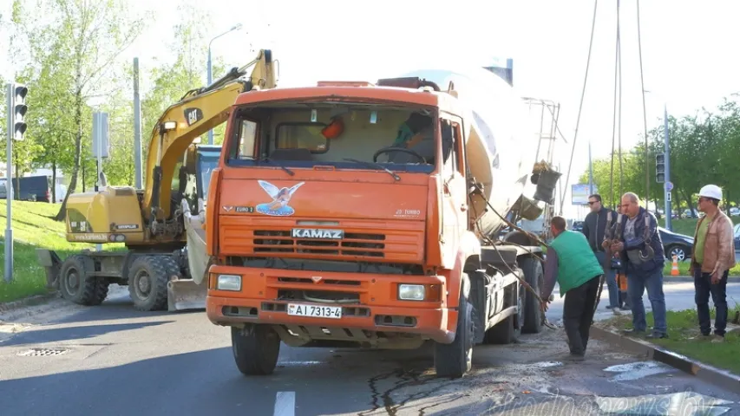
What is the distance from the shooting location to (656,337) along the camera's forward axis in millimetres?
12109

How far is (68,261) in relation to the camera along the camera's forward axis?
18984mm

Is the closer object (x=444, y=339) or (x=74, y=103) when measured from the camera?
(x=444, y=339)

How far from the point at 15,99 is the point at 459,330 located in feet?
39.8

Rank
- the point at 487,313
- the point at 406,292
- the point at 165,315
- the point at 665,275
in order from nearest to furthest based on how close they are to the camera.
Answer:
1. the point at 406,292
2. the point at 487,313
3. the point at 165,315
4. the point at 665,275

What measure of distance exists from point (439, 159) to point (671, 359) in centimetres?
356

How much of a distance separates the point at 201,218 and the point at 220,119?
1692 mm

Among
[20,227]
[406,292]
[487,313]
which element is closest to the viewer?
[406,292]

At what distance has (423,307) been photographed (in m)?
8.63

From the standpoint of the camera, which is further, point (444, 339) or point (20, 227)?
point (20, 227)

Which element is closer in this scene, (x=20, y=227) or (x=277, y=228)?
(x=277, y=228)

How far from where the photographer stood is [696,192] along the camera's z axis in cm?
6550

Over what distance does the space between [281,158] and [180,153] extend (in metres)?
8.51

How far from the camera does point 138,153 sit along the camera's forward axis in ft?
96.4

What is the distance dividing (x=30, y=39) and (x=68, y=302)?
23391 mm

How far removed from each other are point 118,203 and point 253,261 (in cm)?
979

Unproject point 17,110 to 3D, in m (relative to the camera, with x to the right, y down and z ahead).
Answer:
(-6.45, -1.79, 18.62)

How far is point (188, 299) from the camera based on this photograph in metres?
16.5

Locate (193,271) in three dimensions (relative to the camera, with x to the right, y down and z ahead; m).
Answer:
(-2.76, 1.00, 15.92)

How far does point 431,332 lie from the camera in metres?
8.72

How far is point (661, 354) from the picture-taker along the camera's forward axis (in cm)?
1091

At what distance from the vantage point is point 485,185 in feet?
37.0

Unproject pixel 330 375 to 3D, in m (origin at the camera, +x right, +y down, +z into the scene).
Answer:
(-0.40, 1.66, 10.08)
